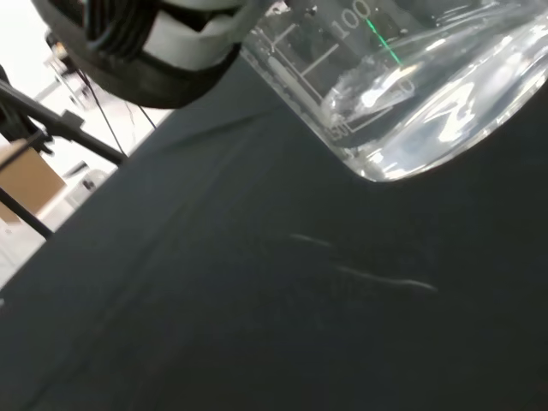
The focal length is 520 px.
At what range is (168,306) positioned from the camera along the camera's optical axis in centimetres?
36.2

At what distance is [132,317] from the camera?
0.377 meters

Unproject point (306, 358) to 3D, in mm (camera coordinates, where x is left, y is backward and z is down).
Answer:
(-15, -255, 74)

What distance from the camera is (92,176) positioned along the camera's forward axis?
2753 mm

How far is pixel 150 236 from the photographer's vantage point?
1.550ft

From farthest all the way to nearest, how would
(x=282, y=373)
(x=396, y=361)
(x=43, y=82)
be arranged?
(x=43, y=82) → (x=282, y=373) → (x=396, y=361)

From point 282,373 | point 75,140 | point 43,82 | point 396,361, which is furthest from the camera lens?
point 43,82

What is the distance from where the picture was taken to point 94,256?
1.666ft

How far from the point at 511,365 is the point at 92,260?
404 mm

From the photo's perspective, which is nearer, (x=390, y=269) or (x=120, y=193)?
(x=390, y=269)

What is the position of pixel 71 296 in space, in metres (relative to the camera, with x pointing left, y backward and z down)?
(0.180, -0.463, 0.080)

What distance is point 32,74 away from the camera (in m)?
4.475

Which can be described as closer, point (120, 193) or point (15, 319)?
point (15, 319)

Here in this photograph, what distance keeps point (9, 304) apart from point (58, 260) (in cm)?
6.2

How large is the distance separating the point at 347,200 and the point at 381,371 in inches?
5.44

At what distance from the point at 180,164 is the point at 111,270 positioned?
0.163m

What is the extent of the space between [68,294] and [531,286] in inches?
15.17

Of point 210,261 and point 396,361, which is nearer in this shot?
point 396,361

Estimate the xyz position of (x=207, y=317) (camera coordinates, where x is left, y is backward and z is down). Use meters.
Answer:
(0.043, -0.327, 0.069)

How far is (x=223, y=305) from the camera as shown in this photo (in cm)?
32.8

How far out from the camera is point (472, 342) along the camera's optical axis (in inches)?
8.40

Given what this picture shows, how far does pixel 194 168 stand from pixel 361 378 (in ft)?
1.187

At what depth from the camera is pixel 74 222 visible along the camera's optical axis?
0.629 metres
